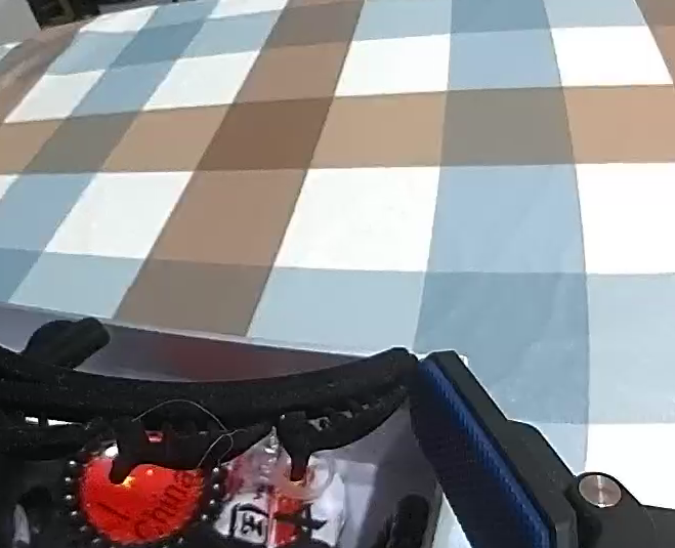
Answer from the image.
If you measured straight from the point at 244,295 to the point at 377,151 with a ruler, what would you get (mm)? Just the number.
101

Find the distance between the point at 461,107 and the point at 380,192. Report lengths in mm. Just the number.
73

What is the depth value of the point at 461,107 (mm)? Just the number.
317

Is the point at 380,192 further back in the scene than the point at 67,360? Write 1 for yes and 0 for no.
1

How far is the point at 261,77 from where the picture was taken (mm)? Just the number.
377

Out of the point at 377,151 and the point at 319,518, which is closer in?
point at 319,518

